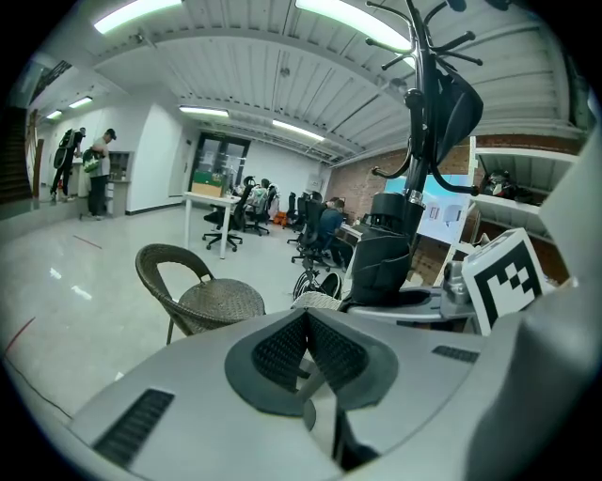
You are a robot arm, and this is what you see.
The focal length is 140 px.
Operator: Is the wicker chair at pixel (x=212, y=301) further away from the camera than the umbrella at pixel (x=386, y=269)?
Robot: Yes
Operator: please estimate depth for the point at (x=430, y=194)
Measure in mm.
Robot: 1282 mm
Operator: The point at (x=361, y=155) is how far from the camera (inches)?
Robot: 126.8 in
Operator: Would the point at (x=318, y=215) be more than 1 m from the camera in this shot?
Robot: Yes
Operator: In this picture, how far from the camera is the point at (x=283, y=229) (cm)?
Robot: 418.9 cm
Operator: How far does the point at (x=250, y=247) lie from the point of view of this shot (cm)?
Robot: 233.0 cm
